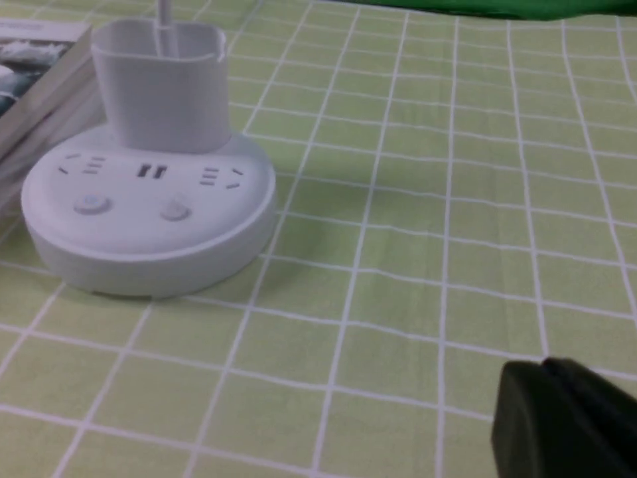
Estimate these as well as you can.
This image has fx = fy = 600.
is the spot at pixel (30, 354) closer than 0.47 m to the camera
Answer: Yes.
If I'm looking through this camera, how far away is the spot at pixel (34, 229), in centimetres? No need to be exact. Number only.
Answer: 30
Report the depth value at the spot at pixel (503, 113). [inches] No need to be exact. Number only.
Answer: 18
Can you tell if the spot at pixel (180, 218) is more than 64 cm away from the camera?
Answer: No.
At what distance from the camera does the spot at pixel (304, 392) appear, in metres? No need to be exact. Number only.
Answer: 0.26
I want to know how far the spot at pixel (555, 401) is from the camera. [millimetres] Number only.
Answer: 93
